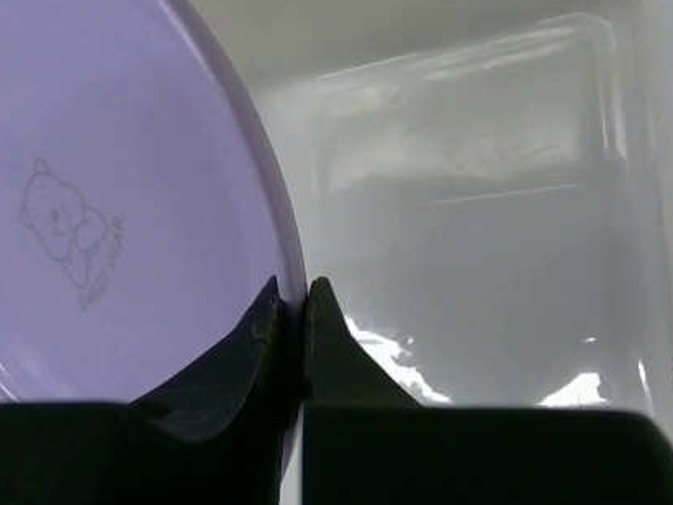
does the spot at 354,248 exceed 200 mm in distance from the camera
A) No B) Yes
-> B)
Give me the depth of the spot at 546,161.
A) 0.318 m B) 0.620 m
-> A)
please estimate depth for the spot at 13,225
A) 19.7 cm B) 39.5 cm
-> A)
